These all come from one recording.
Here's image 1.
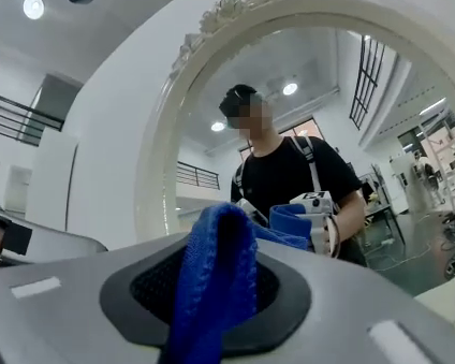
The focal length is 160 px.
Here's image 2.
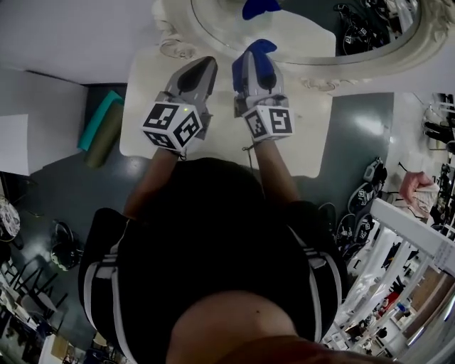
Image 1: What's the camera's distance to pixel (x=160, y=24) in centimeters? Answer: 51.7 cm
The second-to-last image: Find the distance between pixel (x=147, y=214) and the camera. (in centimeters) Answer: 24.8 cm
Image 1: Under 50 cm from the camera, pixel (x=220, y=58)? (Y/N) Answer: Y
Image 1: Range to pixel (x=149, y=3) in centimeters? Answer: 189.6 cm
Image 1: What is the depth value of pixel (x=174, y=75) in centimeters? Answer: 26.3 cm
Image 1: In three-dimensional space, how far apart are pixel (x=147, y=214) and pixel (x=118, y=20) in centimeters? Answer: 447.5 cm
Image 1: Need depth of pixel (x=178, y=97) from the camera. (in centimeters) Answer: 27.6 cm
